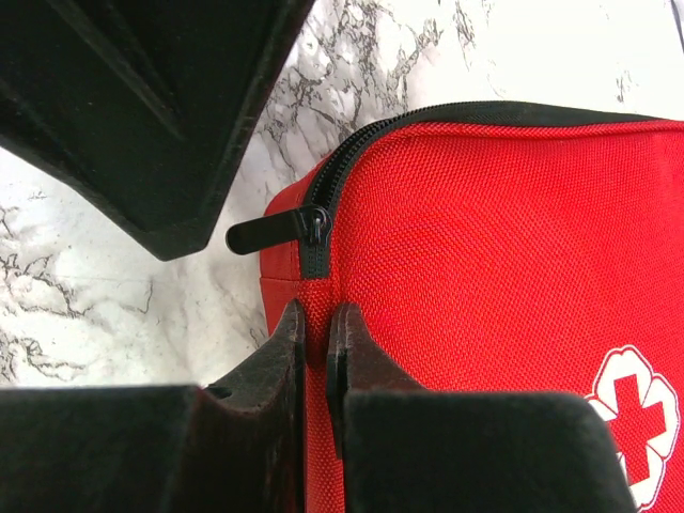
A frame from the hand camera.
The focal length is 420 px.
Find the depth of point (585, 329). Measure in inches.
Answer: 7.4 in from the camera.
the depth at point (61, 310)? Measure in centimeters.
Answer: Close to 18.7 cm.
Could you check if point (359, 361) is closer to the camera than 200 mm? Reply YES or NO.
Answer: YES
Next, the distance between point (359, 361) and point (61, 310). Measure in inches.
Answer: Approximately 6.4 in.
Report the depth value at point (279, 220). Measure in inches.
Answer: About 5.3 in from the camera.
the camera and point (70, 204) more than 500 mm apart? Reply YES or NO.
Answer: NO
